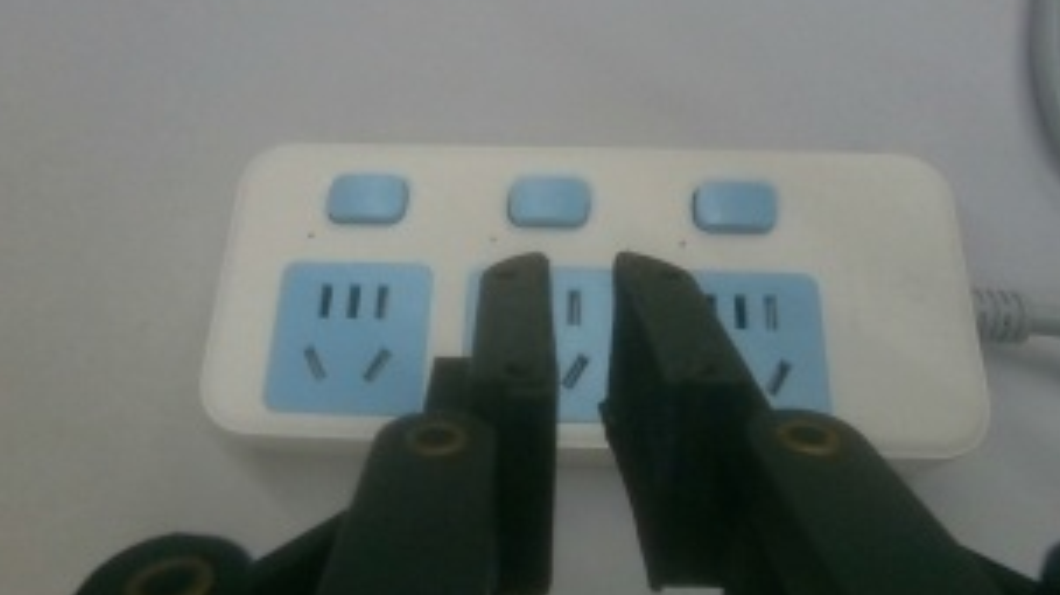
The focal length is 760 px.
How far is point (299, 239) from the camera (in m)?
0.17
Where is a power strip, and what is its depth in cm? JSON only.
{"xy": [816, 239], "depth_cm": 16.9}
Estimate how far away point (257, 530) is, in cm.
18.0
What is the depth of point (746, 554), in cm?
7.1
